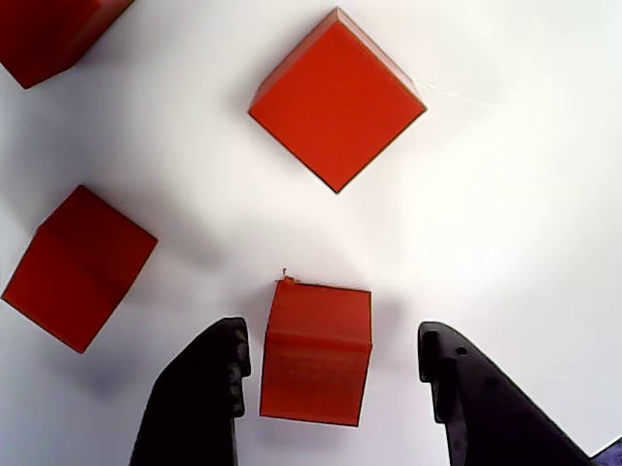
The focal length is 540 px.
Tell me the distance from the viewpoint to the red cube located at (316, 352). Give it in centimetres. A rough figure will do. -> 10 cm
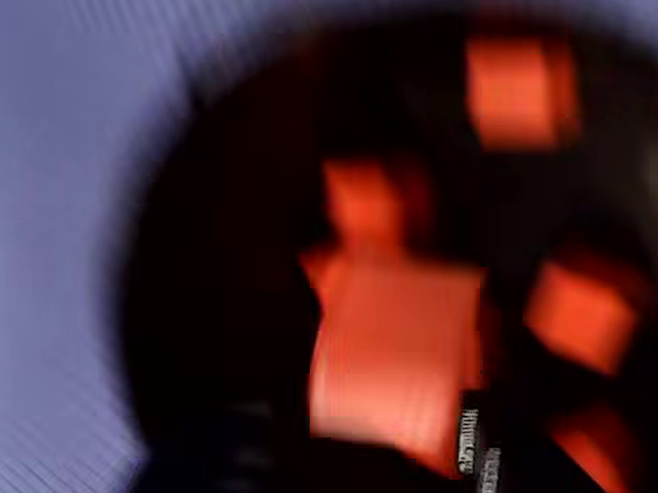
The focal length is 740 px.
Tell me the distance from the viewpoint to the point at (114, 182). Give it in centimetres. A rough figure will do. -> 27 cm
